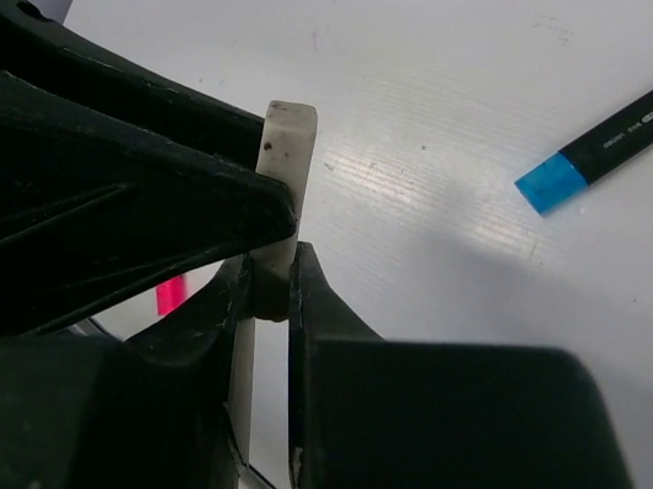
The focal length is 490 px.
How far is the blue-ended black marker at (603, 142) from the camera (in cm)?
27.7
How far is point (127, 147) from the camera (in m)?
0.100
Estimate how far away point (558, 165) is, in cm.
29.1
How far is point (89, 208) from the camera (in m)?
0.105
